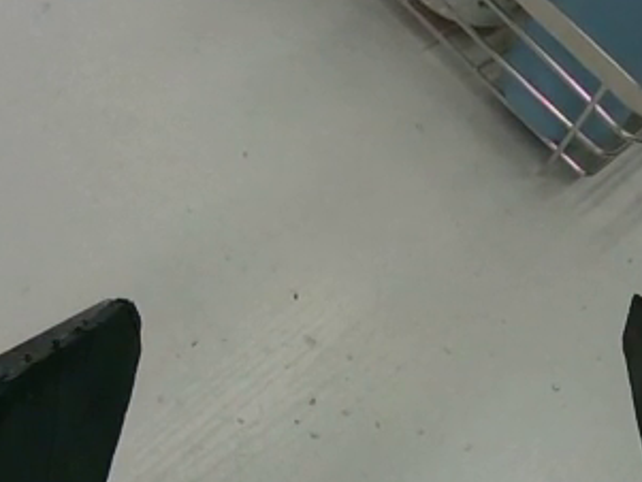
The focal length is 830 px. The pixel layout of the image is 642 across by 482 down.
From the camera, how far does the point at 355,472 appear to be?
37.6 cm

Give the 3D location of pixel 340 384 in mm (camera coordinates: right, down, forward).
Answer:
(10, 67, 392)

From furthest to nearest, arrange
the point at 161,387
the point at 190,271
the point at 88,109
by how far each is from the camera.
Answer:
1. the point at 88,109
2. the point at 190,271
3. the point at 161,387

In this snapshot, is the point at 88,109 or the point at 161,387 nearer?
the point at 161,387

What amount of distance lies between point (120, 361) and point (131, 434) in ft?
0.768

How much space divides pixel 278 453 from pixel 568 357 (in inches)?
6.16

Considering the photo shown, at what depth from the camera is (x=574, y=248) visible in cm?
45.2

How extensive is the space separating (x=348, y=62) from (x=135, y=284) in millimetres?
179

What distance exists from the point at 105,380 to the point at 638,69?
34.0 centimetres

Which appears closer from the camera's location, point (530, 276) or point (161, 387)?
point (161, 387)

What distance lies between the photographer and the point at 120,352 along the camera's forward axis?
146mm

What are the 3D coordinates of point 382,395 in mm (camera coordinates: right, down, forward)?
(30, 72, 393)

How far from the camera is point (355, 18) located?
496mm

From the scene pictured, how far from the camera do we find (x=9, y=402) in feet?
0.364

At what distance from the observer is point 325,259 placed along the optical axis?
1.377 feet

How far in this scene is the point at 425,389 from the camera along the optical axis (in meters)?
0.399

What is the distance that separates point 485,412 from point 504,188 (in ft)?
0.428

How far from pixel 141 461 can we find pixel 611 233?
0.277m

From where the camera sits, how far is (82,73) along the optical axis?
443 millimetres

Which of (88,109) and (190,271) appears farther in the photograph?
(88,109)

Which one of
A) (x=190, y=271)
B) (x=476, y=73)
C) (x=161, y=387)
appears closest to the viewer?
(x=161, y=387)

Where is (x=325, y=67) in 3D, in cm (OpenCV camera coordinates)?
(0.3, -9.9, 47.5)

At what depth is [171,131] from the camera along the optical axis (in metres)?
0.437
